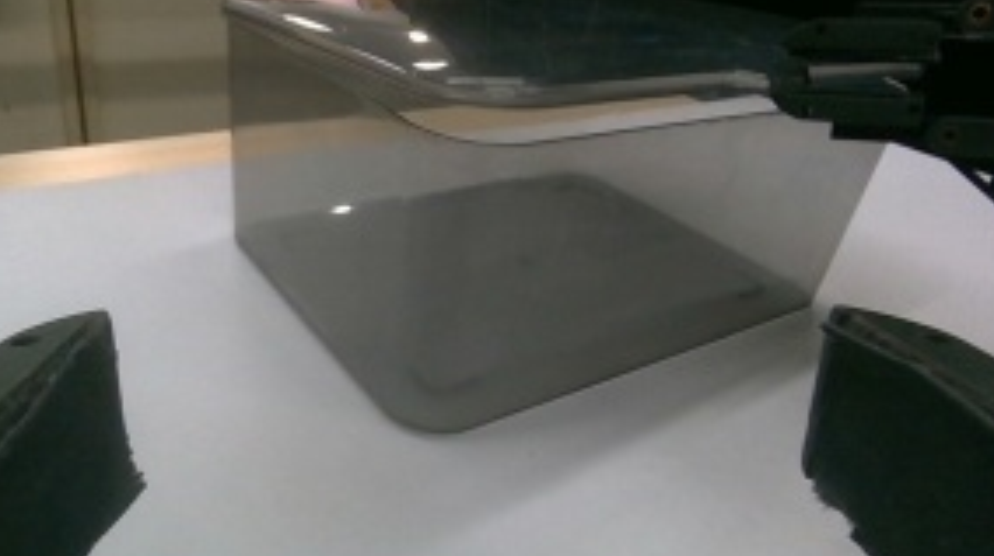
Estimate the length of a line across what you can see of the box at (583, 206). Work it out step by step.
Physical size ≈ 25.3 cm
Endpoints: (236, 206), (855, 206)
Size in the image = 855 − 236 = 619 px
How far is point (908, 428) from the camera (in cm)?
7.8
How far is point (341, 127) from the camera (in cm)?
23.2
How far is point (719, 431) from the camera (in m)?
0.259
